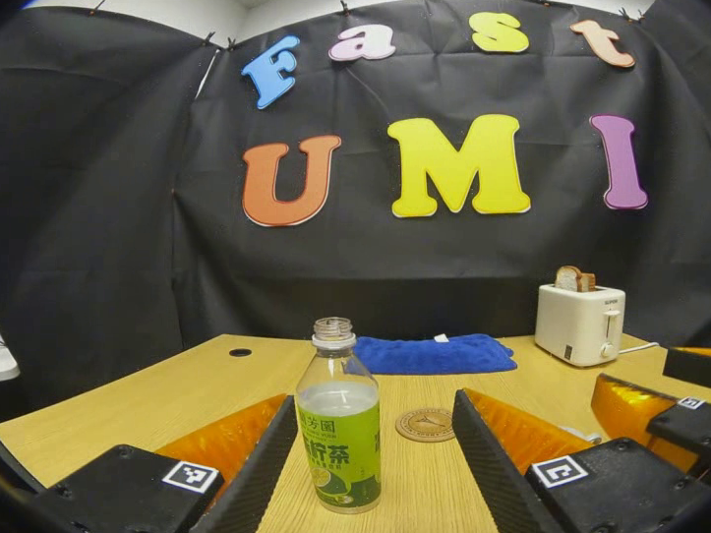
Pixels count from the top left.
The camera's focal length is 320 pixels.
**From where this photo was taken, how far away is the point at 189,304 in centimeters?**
~81 centimeters

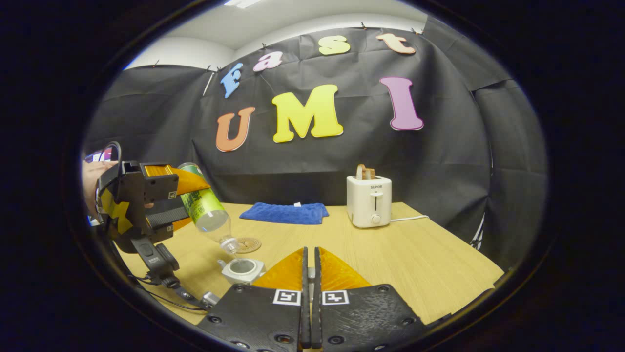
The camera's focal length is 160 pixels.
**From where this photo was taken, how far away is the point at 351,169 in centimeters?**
~69 centimeters

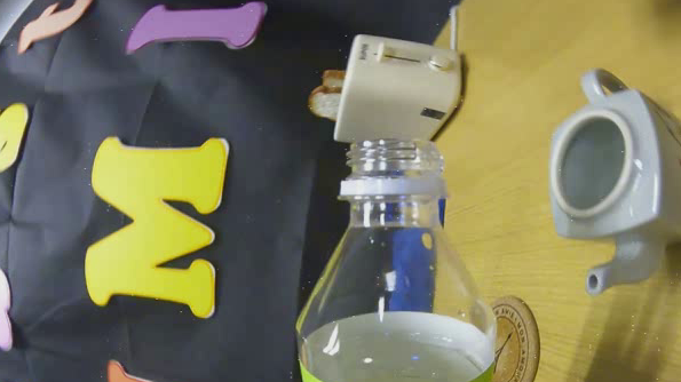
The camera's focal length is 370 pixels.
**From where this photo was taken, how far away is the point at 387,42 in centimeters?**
~44 centimeters

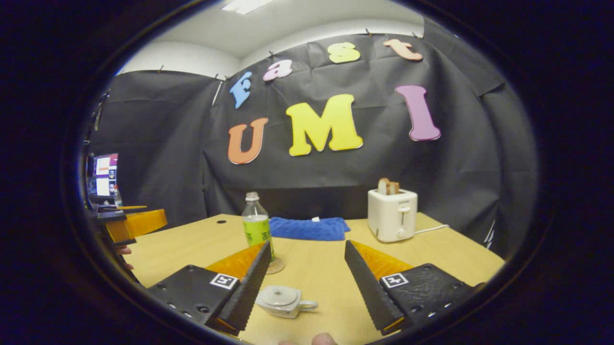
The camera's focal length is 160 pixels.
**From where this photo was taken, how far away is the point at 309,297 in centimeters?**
~22 centimeters

